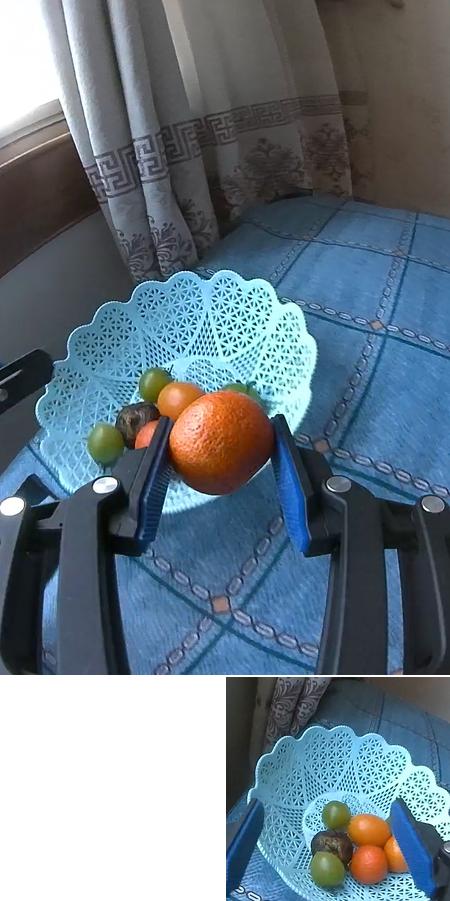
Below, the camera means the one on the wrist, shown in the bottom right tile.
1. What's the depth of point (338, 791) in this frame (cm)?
28.0 cm.
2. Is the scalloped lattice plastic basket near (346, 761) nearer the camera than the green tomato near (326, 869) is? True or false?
False.
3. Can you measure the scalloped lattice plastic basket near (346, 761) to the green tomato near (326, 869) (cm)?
14.8 cm.
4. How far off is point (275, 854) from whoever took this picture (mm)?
171 mm.
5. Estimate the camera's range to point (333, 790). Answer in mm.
277 mm.
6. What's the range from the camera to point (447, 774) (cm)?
37.4 cm.
